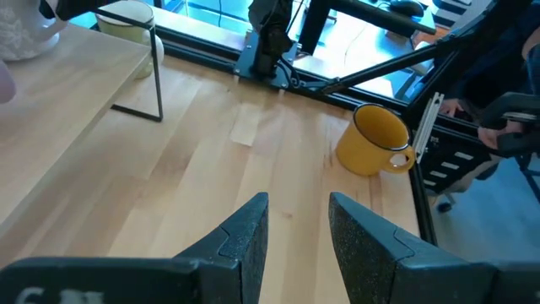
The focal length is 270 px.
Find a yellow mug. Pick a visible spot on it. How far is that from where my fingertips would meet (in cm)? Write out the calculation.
Where the fingertips would meet: at (297, 202), depth ≈ 11.0 cm
Yellow mug: at (377, 125), depth ≈ 53.4 cm
Ahead = object depth - fingertip depth = 53.4 - 11.0 = 42.4 cm
Right of the fingertips ≈ 19.6 cm
Down from the fingertips ≈ -7.7 cm
Total distance = √(ahead² + right² + down²) = √(42.4² + 19.6² + (-7.7)²) = 47.3 cm
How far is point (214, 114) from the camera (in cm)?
54.7
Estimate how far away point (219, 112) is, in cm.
55.2
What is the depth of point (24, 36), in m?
0.305
